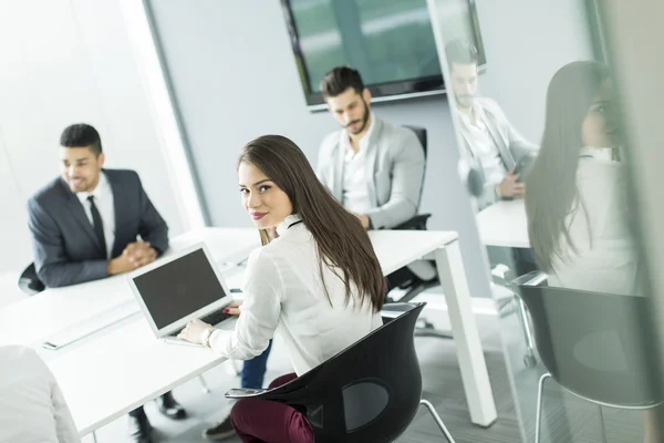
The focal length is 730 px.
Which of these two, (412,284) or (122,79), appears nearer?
(412,284)

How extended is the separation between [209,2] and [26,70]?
50.3 inches

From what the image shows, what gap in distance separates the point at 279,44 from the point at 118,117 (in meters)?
1.47

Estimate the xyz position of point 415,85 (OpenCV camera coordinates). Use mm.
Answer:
(417, -676, 3658)

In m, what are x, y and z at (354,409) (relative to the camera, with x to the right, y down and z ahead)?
(0.06, 0.46, 1.78)

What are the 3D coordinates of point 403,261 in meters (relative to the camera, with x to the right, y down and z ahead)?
(0.25, 0.14, 2.52)

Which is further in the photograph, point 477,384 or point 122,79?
point 122,79

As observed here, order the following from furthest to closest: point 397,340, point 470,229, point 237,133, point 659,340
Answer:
point 237,133
point 470,229
point 397,340
point 659,340

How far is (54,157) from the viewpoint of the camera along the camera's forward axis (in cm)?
489

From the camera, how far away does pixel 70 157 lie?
3.25m

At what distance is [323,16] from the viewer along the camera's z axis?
4023 mm

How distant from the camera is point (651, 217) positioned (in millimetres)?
366

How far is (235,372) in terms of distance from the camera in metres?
3.86

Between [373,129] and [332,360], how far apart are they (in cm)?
187

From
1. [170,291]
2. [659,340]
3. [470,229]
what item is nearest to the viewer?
[659,340]

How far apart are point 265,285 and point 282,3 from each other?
273 cm

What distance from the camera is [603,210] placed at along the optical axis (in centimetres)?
43

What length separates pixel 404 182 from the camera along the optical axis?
3271 mm

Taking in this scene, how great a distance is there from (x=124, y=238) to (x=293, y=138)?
1.46 m

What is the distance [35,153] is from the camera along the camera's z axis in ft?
15.8

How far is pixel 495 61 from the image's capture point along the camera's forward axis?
499mm

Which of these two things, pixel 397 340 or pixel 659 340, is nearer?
pixel 659 340

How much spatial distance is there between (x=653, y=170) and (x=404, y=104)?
3497 mm
